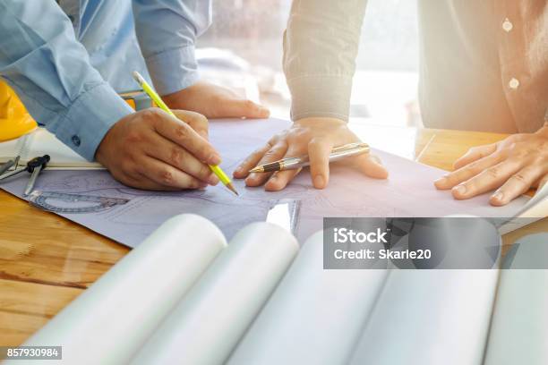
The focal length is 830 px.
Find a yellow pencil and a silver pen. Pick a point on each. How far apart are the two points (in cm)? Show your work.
Yellow pencil: pixel (169, 112), depth ≈ 89.4 cm
Silver pen: pixel (306, 160), depth ≈ 86.9 cm
Difference in the image plane ≈ 15.5 cm
Depth difference = 89.4 - 86.9 = 2.5 cm
Total distance = sqrt(difference in the image plane^2 + depth difference^2) = sqrt(15.5^2 + 2.5^2) = 15.7 cm
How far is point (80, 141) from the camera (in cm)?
89.5
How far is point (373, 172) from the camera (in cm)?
84.8
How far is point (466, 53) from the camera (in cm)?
112.1
